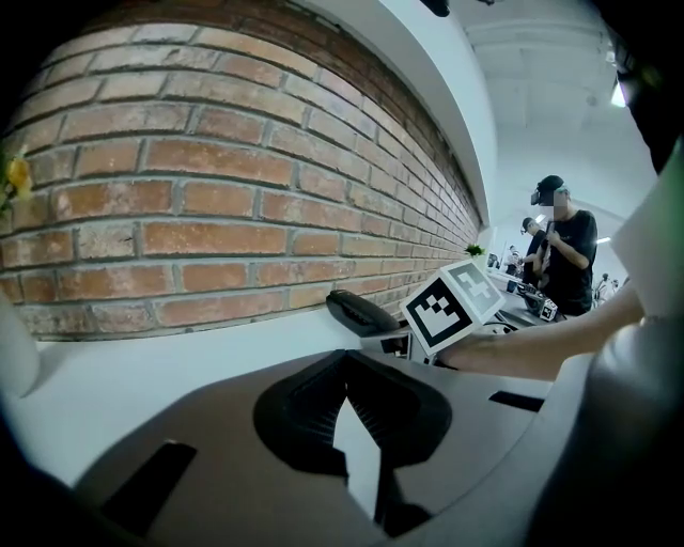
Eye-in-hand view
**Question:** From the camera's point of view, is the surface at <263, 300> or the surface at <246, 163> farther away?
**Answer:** surface at <263, 300>

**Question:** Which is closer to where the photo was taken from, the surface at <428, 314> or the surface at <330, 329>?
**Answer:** surface at <428, 314>

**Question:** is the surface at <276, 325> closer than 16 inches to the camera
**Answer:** yes

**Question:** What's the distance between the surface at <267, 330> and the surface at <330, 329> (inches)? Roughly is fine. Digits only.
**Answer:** 5

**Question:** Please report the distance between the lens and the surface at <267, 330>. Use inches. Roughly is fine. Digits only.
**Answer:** 11

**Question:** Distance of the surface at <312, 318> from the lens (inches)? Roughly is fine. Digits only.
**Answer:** 13

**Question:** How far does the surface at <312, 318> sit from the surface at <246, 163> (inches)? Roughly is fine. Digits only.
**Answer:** 12

